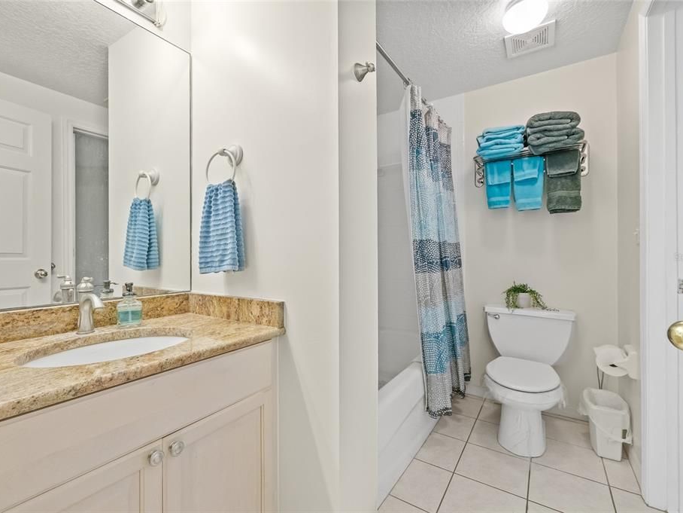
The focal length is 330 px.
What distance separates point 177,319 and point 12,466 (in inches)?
29.4

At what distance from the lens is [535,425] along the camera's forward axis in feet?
5.85

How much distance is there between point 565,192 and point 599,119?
1.78 feet

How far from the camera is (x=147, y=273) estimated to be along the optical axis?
135cm

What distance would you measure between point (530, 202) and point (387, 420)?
160 centimetres

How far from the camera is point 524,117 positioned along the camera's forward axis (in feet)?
7.57

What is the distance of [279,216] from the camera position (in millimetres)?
1174

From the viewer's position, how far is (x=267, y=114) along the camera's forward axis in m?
1.20

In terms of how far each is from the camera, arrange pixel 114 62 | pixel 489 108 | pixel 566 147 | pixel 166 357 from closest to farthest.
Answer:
pixel 166 357 < pixel 114 62 < pixel 566 147 < pixel 489 108

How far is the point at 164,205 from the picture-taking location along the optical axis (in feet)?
4.62

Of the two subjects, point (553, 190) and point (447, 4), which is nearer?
point (447, 4)

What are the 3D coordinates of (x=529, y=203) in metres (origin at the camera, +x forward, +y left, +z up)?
(2.13, -1.19, 0.34)

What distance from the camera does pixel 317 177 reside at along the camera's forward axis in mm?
1073

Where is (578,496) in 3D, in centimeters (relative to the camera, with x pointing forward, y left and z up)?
(148, -104, -105)

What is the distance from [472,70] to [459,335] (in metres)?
1.72

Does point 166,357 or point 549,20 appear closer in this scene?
point 166,357

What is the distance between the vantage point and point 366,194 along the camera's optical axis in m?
1.21

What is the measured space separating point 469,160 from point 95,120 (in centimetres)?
227

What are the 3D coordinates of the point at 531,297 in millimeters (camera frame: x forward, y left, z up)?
(2238, -1263, -276)

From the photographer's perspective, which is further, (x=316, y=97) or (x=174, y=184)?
(x=174, y=184)

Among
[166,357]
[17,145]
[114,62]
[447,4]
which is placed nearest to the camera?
[166,357]

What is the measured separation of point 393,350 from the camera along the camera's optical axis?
2042 mm

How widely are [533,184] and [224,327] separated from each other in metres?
2.00
